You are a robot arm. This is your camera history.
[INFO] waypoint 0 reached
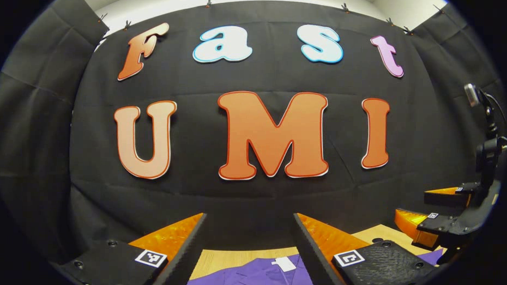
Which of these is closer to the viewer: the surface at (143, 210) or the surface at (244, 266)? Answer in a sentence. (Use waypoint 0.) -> Comparing the surface at (143, 210) with the surface at (244, 266), the nearer to the camera is the surface at (244, 266).
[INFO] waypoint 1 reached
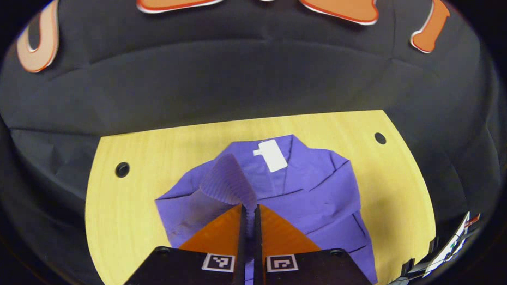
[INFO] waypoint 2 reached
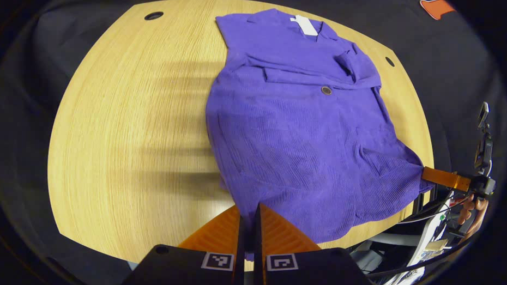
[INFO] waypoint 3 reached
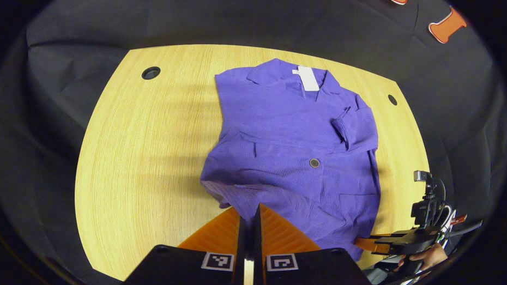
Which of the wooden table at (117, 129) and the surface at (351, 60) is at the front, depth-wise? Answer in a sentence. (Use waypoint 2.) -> Between the wooden table at (117, 129) and the surface at (351, 60), the one more in the foreground is the wooden table at (117, 129).
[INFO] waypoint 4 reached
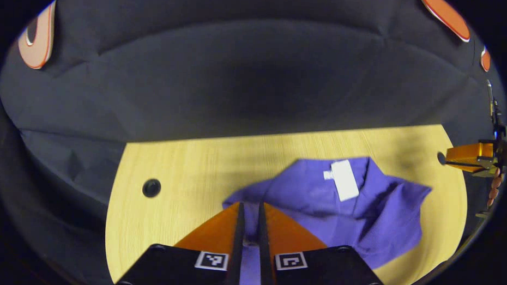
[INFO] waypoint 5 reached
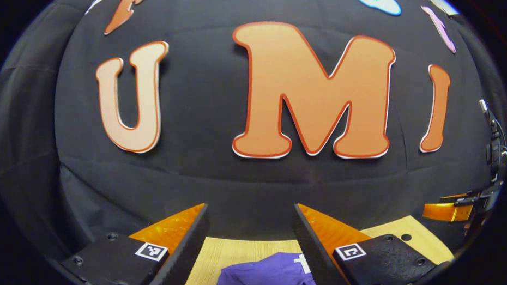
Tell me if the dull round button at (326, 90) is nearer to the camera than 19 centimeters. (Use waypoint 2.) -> Nope
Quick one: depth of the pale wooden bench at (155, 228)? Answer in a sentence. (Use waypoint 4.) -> The distance from the camera to the pale wooden bench at (155, 228) comes out to 34.3 centimeters.
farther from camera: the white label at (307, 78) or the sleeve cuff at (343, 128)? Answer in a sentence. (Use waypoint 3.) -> Of the two, the white label at (307, 78) and the sleeve cuff at (343, 128), the farther is the white label.
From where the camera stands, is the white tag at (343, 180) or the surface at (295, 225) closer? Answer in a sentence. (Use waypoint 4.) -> Of the white tag at (343, 180) and the surface at (295, 225), the shallower in depth is the surface at (295, 225).
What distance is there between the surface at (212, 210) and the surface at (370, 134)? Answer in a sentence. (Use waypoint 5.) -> The Euclidean distance from the surface at (212, 210) to the surface at (370, 134) measures 56.5 centimeters.
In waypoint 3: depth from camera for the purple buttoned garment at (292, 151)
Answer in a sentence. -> Relative to the camera, the purple buttoned garment at (292, 151) sits at a depth of 37.2 centimeters.
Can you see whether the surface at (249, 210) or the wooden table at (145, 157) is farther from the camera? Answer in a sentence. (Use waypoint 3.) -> Between the wooden table at (145, 157) and the surface at (249, 210), the one that lies farther from the camera is the wooden table at (145, 157).
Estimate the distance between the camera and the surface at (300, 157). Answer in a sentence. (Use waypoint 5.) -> The surface at (300, 157) lies at roughly 45.5 centimeters from the camera.
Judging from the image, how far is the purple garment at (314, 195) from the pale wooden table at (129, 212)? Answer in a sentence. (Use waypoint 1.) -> The distance separating the purple garment at (314, 195) and the pale wooden table at (129, 212) is roughly 52.2 centimeters.
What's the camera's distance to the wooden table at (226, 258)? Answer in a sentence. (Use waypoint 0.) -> From where the picture was taken, the wooden table at (226, 258) is about 61.3 centimeters away.
